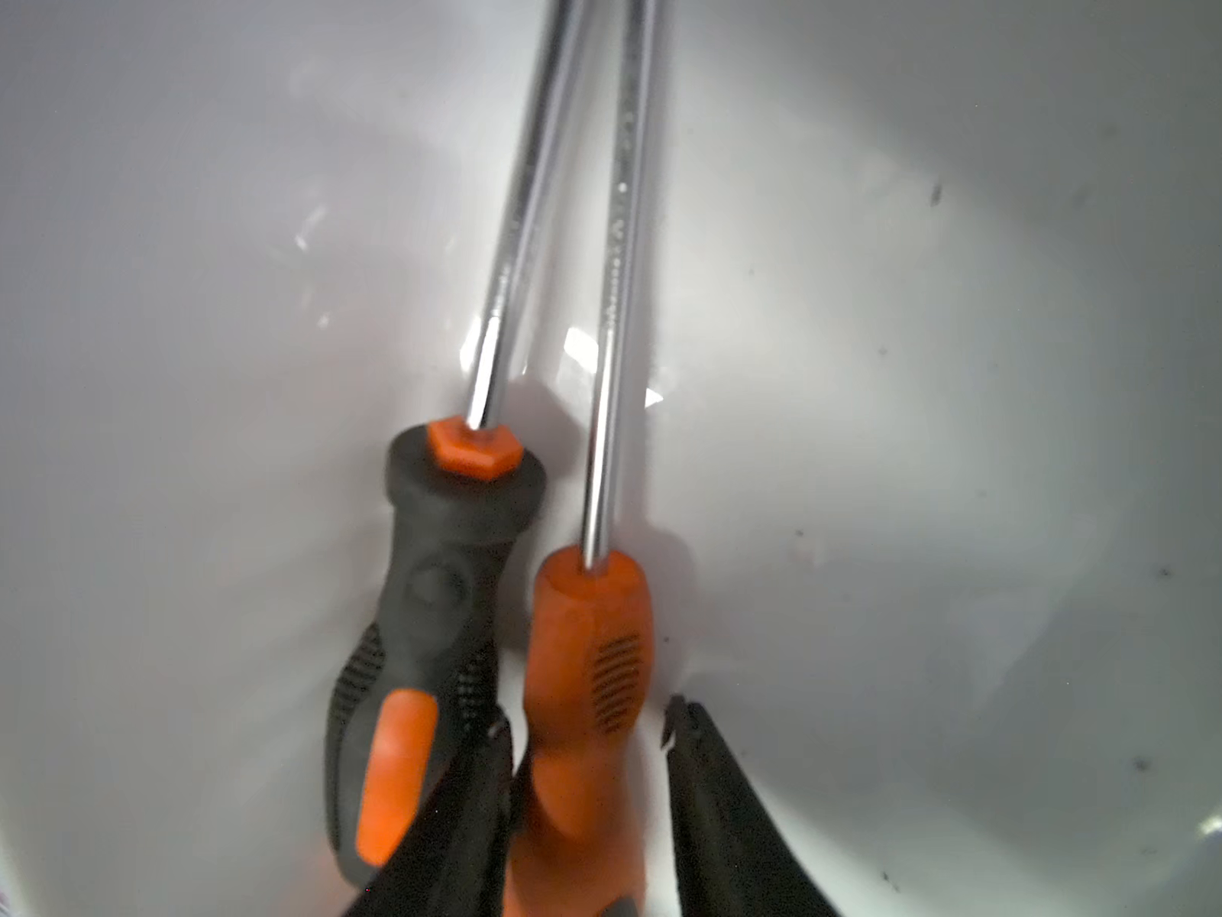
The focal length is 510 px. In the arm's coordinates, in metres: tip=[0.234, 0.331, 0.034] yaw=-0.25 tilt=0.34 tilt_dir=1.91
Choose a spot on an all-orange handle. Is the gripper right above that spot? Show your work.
All-orange handle: pixel (589, 674)
Where the gripper would land: (587, 742)
Gap right in the picture ~ 0.001 m
Gap up in the picture ~ 0.019 m
Picture right, in the arm's axes = (cos(yaw), sin(yaw)) = (cos(-0.25), sin(-0.25)) = (0.969, -0.247)
Picture up, in the arm's axes = (-sin(yaw), cos(yaw)) = (0.247, 0.969)
Move = gap right * picture right + gap up * picture up = 0.001 * (0.969, -0.247) + 0.019 * (0.247, 0.969) = (0.006, 0.018) m
Goal = tip + move = (0.234, 0.331) + (0.006, 0.018) = (0.240, 0.349) m
Distance to move = sqrt(0.006**2 + 0.018**2) = 0.019 m
Lined up (within 0.02 m)? 0.019 < 0.02, so yes
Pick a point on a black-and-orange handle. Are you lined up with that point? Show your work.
Black-and-orange handle: pixel (439, 604)
Where the gripper would land: (587, 742)
Gap right in the picture ~ -0.022 m
Gap up in the picture ~ 0.029 m
Picture right, in the arm's axes = (cos(yaw), sin(yaw)) = (cos(-0.25), sin(-0.25)) = (0.969, -0.247)
Picture up, in the arm's axes = (-sin(yaw), cos(yaw)) = (0.247, 0.969)
Move = gap right * picture right + gap up * picture up = -0.022 * (0.969, -0.247) + 0.029 * (0.247, 0.969) = (-0.014, 0.034) m
Goal = tip + move = (0.234, 0.331) + (-0.014, 0.034) = (0.220, 0.365) m
Distance to move = sqrt((-0.014)**2 + 0.034**2) = 0.037 m
Lined up (within 0.02 m)? 0.037 >= 0.02, so no
